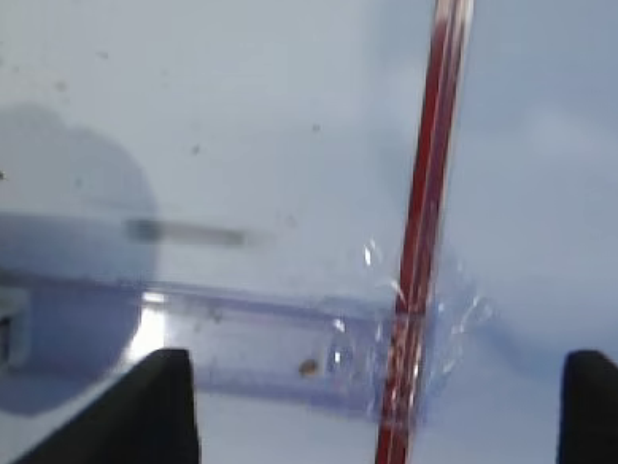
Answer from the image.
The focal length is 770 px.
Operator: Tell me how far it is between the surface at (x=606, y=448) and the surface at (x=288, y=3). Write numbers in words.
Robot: eighteen centimetres
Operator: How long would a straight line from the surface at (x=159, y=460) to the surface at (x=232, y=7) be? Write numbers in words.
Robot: seventeen centimetres
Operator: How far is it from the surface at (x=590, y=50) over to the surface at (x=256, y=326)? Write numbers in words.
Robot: fourteen centimetres
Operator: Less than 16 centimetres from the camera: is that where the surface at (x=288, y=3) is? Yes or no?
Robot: no
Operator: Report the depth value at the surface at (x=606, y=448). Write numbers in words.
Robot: ten centimetres
